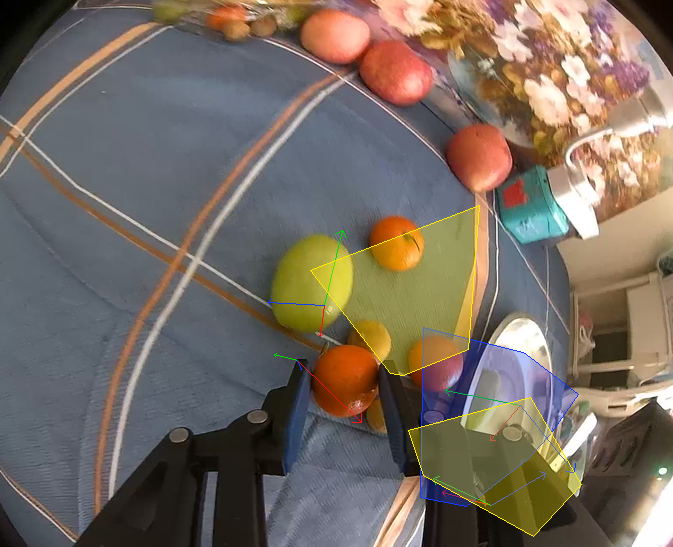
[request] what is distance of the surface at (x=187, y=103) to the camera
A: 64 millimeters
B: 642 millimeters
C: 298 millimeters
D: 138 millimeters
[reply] D
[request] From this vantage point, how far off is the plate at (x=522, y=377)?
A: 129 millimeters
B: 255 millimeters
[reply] B
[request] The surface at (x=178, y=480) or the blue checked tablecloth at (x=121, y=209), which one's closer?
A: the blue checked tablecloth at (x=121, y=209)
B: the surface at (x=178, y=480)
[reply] B
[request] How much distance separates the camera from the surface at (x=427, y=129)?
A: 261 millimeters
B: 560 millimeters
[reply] A
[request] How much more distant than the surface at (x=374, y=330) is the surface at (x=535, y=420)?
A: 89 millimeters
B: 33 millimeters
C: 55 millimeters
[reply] A
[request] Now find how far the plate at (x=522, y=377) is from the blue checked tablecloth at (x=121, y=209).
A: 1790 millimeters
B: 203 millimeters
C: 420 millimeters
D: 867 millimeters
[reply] C
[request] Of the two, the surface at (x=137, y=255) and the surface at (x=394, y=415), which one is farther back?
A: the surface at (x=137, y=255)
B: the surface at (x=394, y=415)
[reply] A
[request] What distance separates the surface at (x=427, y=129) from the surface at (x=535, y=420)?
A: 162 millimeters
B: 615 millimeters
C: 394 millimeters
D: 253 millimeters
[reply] C
